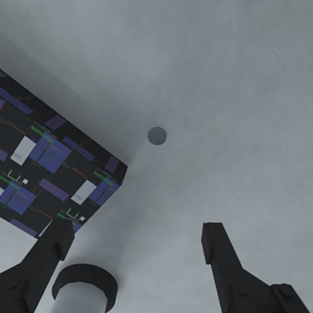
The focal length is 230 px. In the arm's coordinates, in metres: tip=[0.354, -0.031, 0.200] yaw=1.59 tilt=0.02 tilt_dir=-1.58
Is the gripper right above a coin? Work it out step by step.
Coin: pixel (157, 136)
Where the gripper would land: (152, 139)
Gap right in the image ≈ 0.005 m
Gap up in the image ≈ 0.004 m
Image right, in the arm's axes = (cos(yaw), sin(yaw)) = (cos(1.59), sin(1.59)) = (-0.019, 1.000)
Image up, in the arm's axes = (-sin(yaw), cos(yaw)) = (-1.000, -0.019)
Move = gap right * image right + gap up * image up = 0.005 * (-0.019, 1.000) + 0.004 * (-1.000, -0.019) = (-0.004, 0.005) m
Target = tip + move = (0.354, -0.031) + (-0.004, 0.005) = (0.350, -0.026) m
Distance to move = sqrt((-0.004)^2 + 0.005^2) = 0.006 m
Lined up (within 0.02 m)? 0.006 < 0.02, so yes
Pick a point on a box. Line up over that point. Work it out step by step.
Box: pixel (48, 164)
Where the gripper would land: (152, 139)
Gap right in the image ≈ -0.092 m
Gap up in the image ≈ -0.013 m
Image right, in the arm's axes = (cos(yaw), sin(yaw)) = (cos(1.59), sin(1.59)) = (-0.019, 1.000)
Image up, in the arm's axes = (-sin(yaw), cos(yaw)) = (-1.000, -0.019)
Move = gap right * image right + gap up * image up = -0.092 * (-0.019, 1.000) + (-0.013) * (-1.000, -0.019) = (0.015, -0.092) m
Target = tip + move = (0.354, -0.031) + (0.015, -0.092) = (0.369, -0.123) m
Distance to move = sqrt(0.015^2 + (-0.092)^2) = 0.093 m
Lined up already (within 0.02 m)? 0.093 >= 0.02, so no
